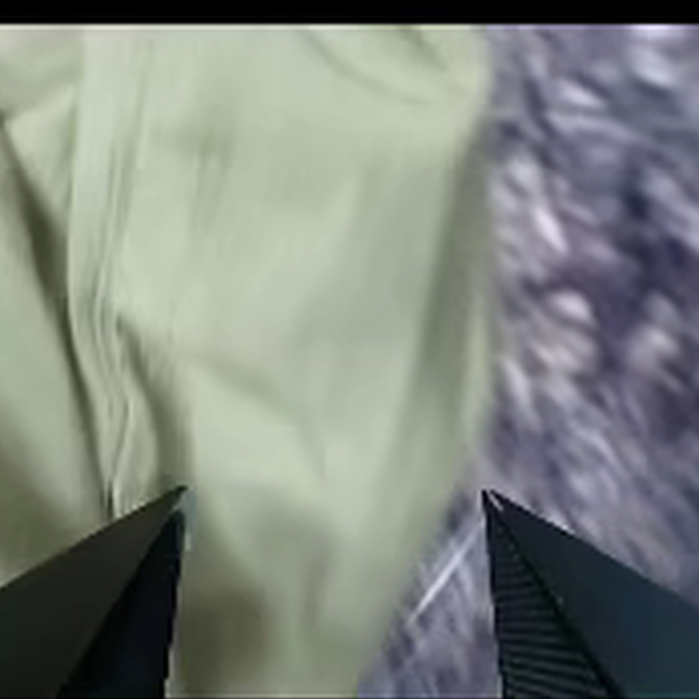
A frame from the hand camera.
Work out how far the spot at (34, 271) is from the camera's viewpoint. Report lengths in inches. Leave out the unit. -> 9.0
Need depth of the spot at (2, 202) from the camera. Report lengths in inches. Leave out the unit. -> 9.0
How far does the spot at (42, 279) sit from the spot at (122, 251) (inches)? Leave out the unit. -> 0.9
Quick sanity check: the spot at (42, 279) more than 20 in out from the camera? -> no
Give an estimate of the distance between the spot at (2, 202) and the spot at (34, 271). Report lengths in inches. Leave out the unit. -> 0.7
